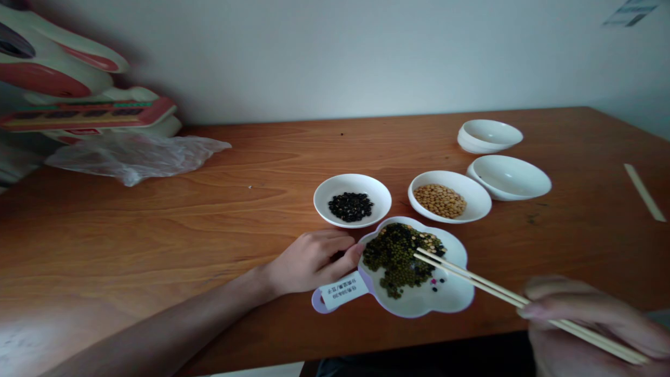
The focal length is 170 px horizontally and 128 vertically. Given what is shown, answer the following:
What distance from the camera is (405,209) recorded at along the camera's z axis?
29.8cm

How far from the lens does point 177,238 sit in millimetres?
287

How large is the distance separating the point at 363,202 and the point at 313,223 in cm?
9.9

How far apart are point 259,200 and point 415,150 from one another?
37.3 centimetres

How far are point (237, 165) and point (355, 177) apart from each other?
0.277 metres

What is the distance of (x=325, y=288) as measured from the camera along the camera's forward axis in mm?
194

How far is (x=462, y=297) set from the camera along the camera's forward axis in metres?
0.190

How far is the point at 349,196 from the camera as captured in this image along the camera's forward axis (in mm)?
302

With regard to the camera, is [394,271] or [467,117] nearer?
[394,271]

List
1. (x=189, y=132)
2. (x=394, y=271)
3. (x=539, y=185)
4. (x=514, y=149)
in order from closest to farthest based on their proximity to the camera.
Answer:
(x=394, y=271), (x=539, y=185), (x=514, y=149), (x=189, y=132)

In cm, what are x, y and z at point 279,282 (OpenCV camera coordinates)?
(-6.4, 14.4, 19.9)

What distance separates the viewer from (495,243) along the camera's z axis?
0.250 meters

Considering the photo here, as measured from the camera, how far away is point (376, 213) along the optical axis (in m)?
0.274

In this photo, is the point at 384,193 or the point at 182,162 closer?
the point at 384,193

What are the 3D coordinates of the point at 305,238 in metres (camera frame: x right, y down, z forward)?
(-0.038, 0.086, 0.222)

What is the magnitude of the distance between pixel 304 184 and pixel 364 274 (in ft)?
0.737

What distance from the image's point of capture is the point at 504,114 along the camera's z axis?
19.39 inches

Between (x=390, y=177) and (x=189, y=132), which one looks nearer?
(x=390, y=177)

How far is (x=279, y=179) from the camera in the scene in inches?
13.88

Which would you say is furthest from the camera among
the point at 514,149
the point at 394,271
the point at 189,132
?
the point at 189,132

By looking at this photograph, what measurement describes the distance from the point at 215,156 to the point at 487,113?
0.790 m

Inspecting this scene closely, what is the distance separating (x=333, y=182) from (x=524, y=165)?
34.0 cm

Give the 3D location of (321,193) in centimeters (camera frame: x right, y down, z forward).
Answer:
(-2.1, 1.1, 27.3)
